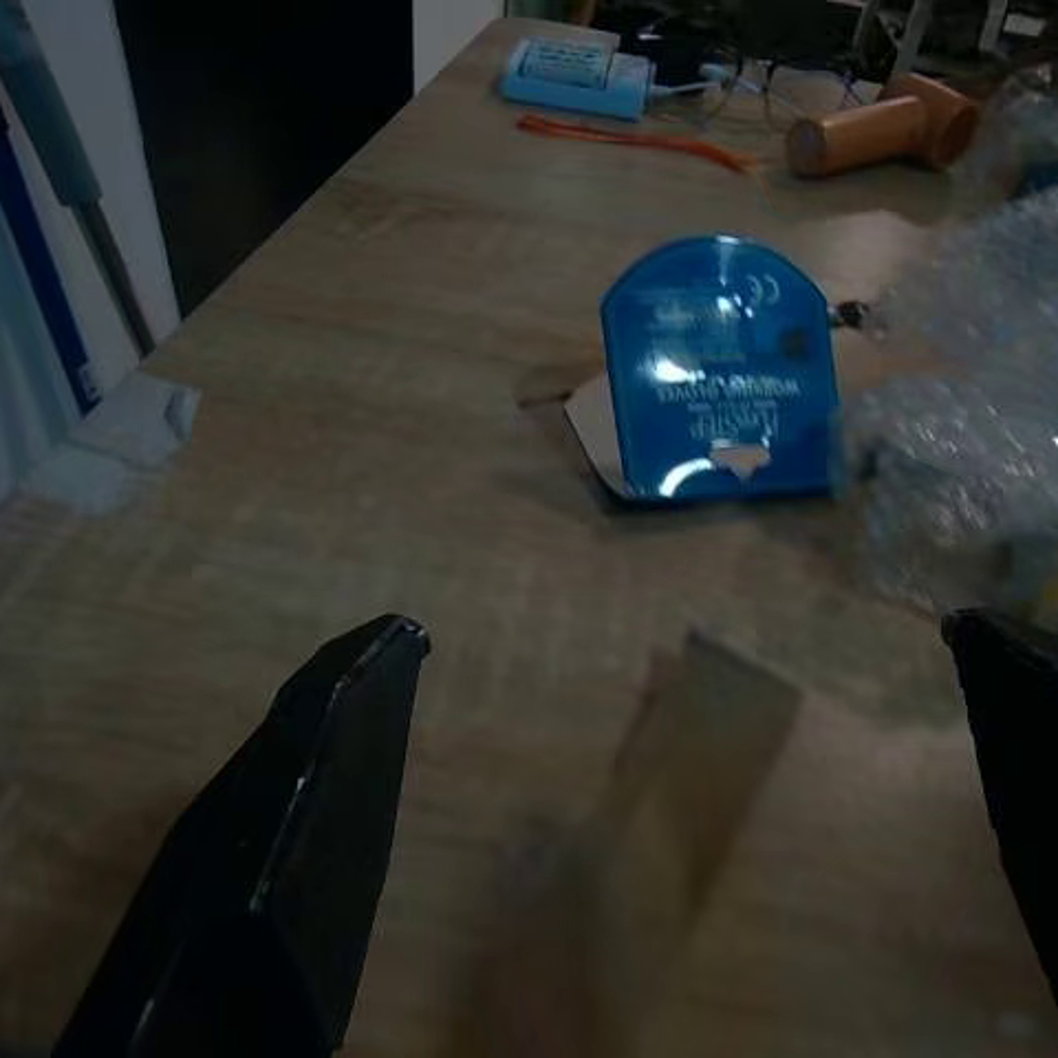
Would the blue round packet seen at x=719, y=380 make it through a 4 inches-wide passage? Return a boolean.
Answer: True
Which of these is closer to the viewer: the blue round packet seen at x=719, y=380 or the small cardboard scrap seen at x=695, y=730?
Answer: The small cardboard scrap
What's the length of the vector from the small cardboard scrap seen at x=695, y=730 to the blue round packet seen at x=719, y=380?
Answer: Around 10.9 centimeters
